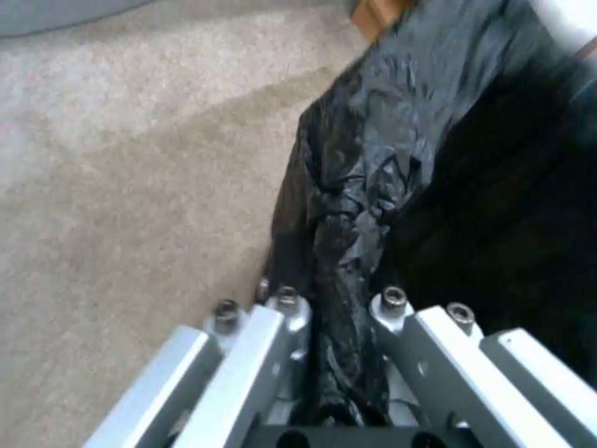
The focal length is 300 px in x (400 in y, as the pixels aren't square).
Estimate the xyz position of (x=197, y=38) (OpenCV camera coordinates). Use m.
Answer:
(-0.158, -0.217, 0.465)

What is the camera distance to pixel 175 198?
0.35 m

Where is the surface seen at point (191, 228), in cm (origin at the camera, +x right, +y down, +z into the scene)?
(-12.7, 0.1, 35.3)

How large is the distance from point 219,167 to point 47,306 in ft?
0.70

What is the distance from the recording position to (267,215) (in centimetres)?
41.8

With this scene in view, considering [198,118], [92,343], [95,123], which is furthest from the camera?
[198,118]

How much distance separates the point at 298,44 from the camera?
602 millimetres

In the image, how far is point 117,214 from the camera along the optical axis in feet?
1.04

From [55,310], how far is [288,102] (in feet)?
1.28

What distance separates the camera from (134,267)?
306 millimetres

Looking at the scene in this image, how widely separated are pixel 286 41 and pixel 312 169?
1.733ft

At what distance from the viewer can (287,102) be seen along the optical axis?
1.720 ft

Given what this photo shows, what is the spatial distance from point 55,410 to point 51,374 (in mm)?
22

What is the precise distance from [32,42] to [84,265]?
20.5 centimetres

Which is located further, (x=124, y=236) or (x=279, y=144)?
(x=279, y=144)

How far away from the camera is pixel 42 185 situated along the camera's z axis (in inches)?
11.38

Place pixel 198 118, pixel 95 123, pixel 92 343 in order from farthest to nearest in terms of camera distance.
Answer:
pixel 198 118, pixel 95 123, pixel 92 343

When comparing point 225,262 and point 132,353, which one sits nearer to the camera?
point 132,353

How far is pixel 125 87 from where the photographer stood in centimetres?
37.2

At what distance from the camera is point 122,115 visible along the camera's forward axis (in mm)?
357

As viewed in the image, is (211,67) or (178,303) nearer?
(178,303)

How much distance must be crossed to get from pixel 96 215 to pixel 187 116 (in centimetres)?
15.3

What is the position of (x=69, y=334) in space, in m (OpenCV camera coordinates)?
(-0.200, 0.070, 0.261)
